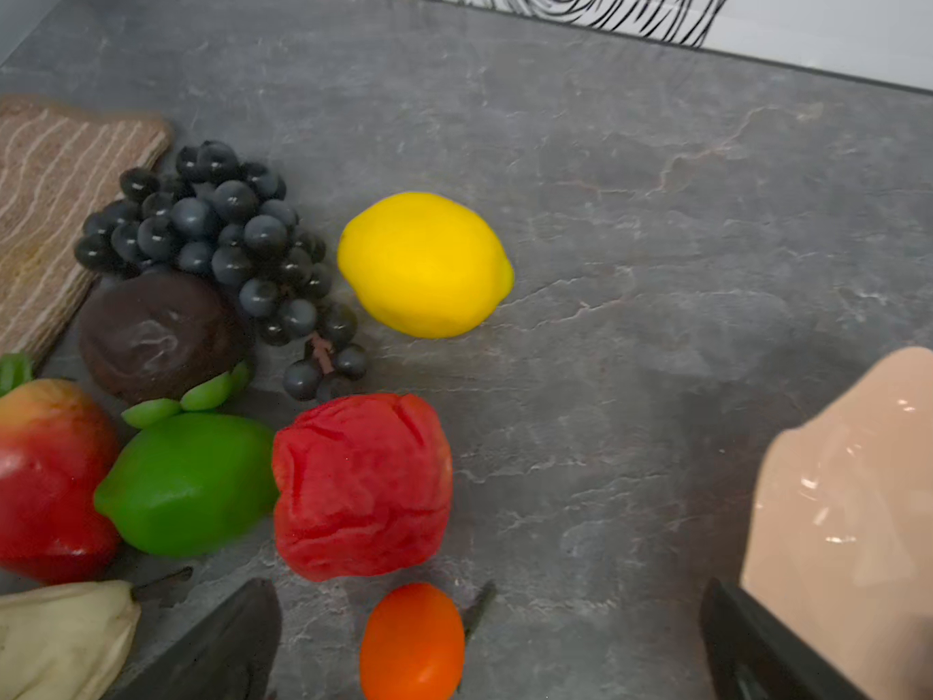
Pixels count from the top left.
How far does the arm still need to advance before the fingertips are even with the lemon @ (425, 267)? ~14.6 centimeters
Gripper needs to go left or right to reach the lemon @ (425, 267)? left
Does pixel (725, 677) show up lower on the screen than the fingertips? yes
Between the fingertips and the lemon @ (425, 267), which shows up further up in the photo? the lemon @ (425, 267)
